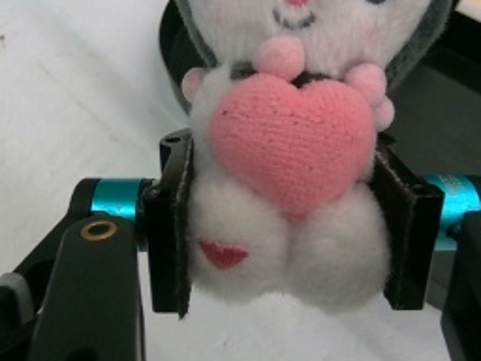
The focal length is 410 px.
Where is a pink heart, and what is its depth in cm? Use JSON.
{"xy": [290, 132], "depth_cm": 5.7}
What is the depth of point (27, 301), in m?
0.068
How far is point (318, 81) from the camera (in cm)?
6.3
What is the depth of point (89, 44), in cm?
29.7
